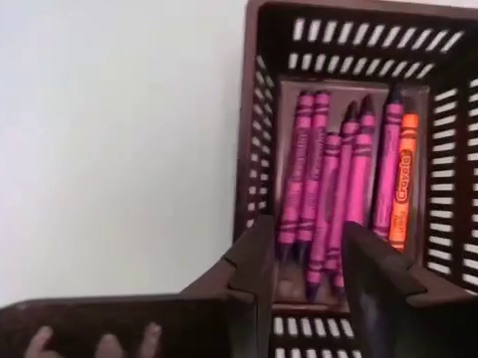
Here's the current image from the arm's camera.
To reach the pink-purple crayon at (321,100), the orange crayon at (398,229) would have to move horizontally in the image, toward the left.
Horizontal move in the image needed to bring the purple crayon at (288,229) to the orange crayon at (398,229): right.
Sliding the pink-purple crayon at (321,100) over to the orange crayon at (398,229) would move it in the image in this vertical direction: down.
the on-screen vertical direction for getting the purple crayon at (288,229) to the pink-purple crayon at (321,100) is up
